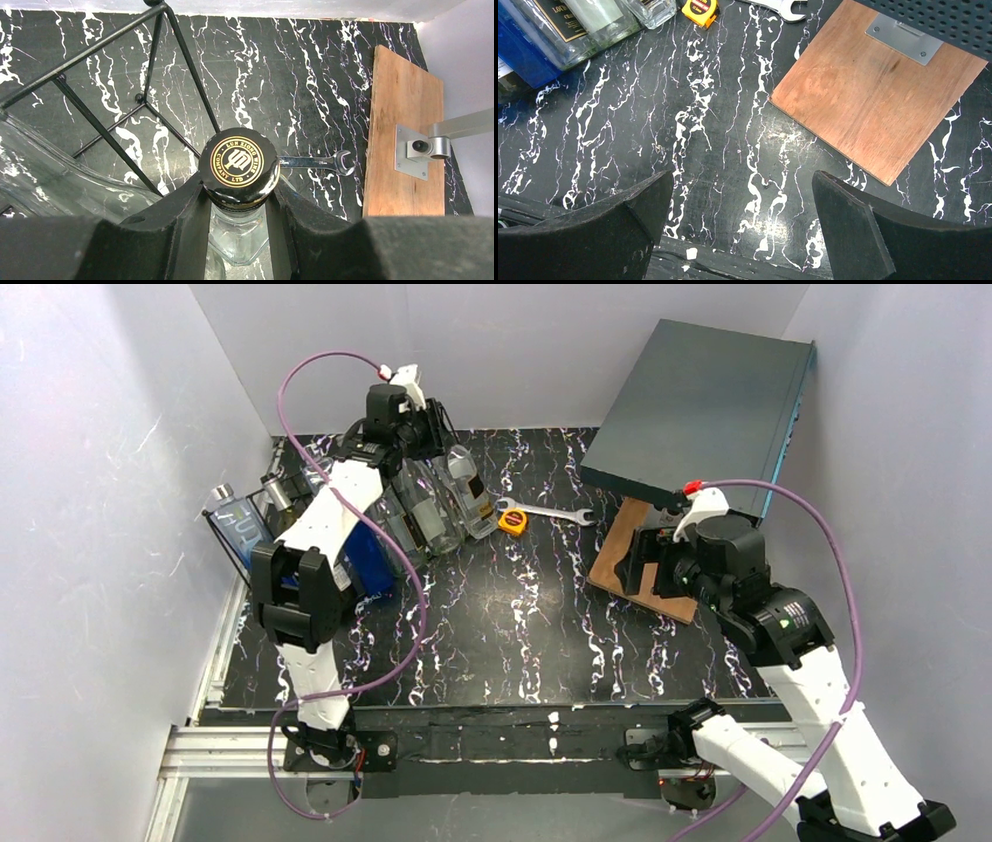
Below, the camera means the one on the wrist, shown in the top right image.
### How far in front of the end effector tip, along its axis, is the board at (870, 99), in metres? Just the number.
0.20

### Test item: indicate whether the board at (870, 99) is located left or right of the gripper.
right

